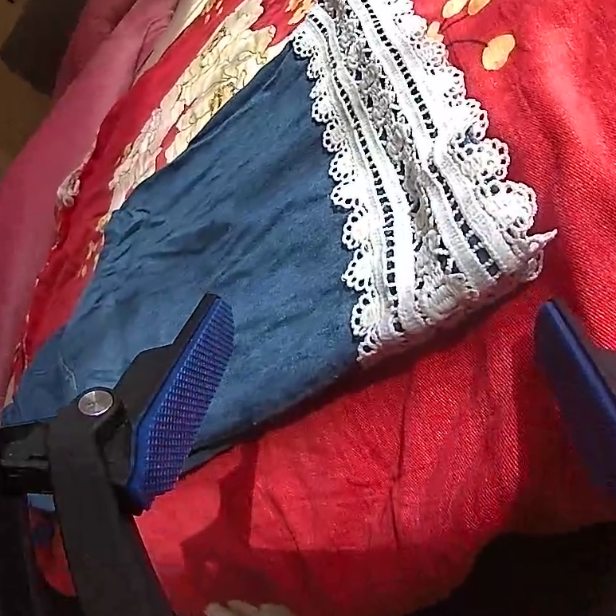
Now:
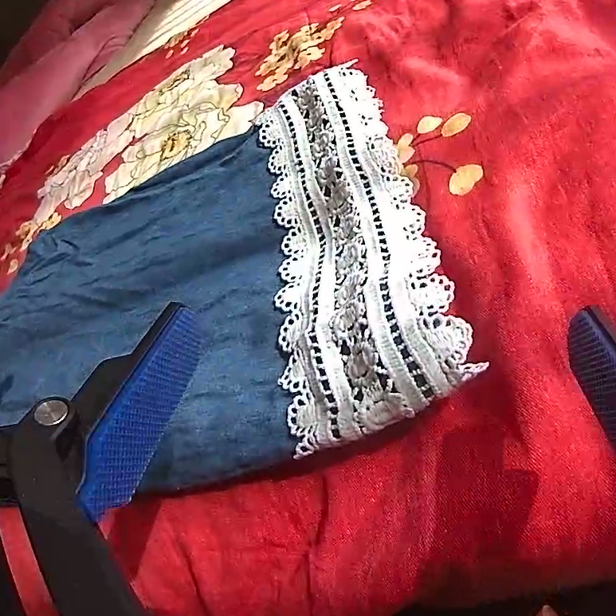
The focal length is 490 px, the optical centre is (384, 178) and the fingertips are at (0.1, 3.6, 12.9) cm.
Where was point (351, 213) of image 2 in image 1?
[385, 89]
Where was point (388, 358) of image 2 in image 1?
[448, 236]
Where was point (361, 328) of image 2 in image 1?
[418, 214]
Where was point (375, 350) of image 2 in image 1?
[436, 232]
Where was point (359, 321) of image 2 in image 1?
[416, 207]
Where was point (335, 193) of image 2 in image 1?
[365, 73]
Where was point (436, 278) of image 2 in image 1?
[487, 142]
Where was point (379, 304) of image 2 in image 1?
[433, 182]
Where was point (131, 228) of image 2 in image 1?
[194, 176]
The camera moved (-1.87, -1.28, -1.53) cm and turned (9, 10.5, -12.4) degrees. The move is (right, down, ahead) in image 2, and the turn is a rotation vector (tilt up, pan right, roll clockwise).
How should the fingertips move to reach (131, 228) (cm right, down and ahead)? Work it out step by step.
Same point in image 1: (194, 176)
Lens distortion: too large to triangulate
Depth by eye ≈ 28.1 cm
Right of the camera ≈ -16.1 cm
Down from the camera ≈ 3.2 cm
From the fingertips = (right, down, depth) − fingertips = (-16.1, 3.2, 28.1) − (0.1, 3.6, 12.9) = (-16.2, -0.4, 15.2) cm
Between the fingers? no
